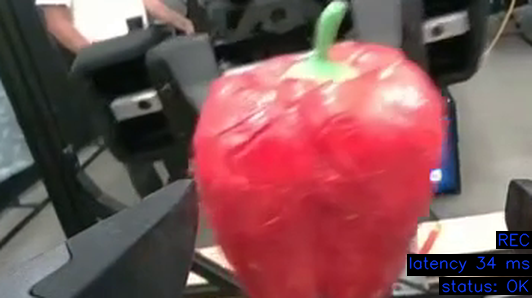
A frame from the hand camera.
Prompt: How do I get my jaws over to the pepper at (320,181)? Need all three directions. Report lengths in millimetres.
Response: 10 mm to the left, 6 mm up and 1 mm forward, relative to the hand.

